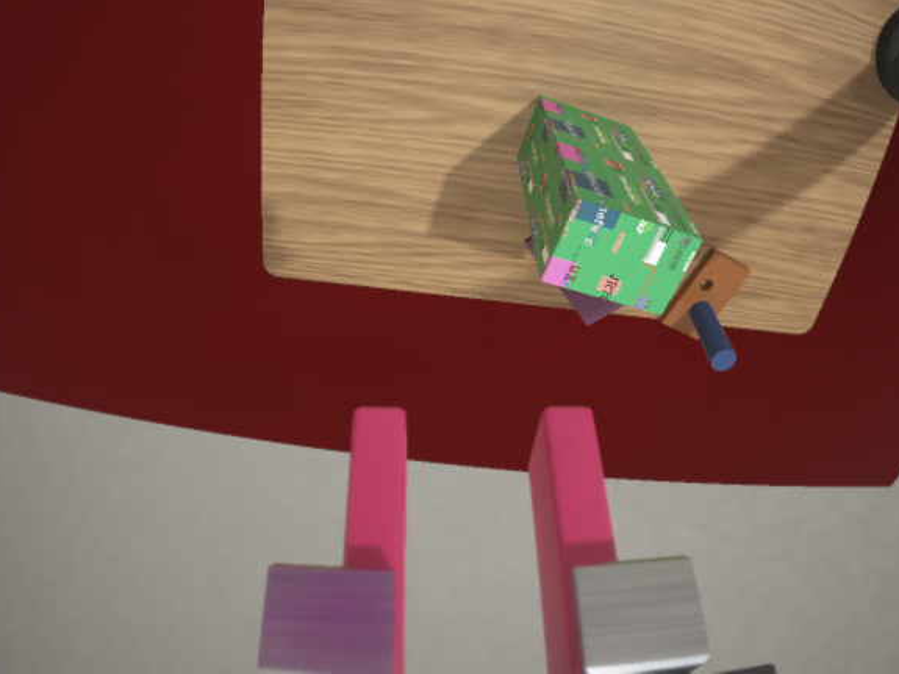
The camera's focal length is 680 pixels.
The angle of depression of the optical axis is 53 deg.
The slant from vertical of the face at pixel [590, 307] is 90 deg.
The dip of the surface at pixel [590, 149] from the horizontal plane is 90 deg.
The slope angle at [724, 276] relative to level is 0 deg.
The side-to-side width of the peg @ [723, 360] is 2 centimeters.
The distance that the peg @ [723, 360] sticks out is 7 centimeters.
